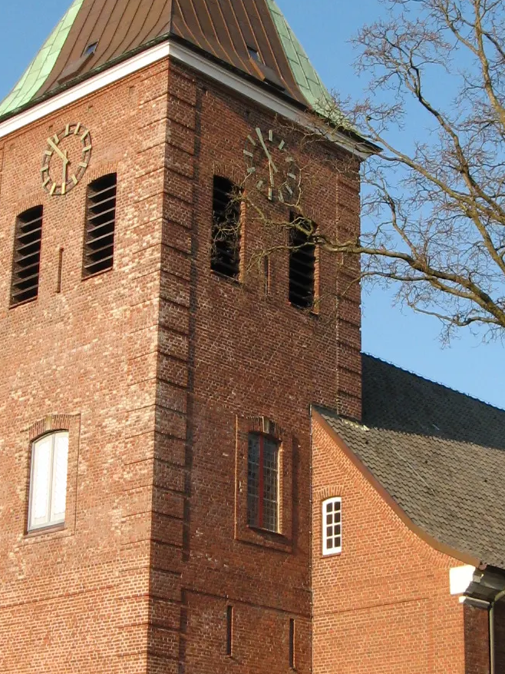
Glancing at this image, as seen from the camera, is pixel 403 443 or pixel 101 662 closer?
pixel 101 662

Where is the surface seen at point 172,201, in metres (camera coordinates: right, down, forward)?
(-1.32, -2.23, 25.14)

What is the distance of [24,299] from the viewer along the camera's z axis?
27.3 meters

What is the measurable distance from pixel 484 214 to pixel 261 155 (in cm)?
923

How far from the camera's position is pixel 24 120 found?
28.3 meters

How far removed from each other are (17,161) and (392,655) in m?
11.5

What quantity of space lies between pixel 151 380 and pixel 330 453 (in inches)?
155

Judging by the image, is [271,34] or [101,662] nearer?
[101,662]

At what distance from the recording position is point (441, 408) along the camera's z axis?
31417 millimetres

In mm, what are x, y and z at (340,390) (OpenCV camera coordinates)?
(1608, 982, 27717)

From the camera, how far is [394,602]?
24.3 metres

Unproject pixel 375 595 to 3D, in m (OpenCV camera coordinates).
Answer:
(2.01, 4.20, 24.64)

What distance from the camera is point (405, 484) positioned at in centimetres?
2590

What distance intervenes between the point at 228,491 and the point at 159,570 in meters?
2.20

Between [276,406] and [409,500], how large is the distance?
283 cm

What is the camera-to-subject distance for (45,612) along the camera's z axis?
24.5m

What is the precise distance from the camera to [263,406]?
84.8ft

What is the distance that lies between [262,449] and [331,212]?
549 centimetres

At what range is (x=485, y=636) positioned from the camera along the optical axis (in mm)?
23338

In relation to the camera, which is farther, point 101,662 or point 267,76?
point 267,76

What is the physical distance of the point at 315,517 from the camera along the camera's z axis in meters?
26.1
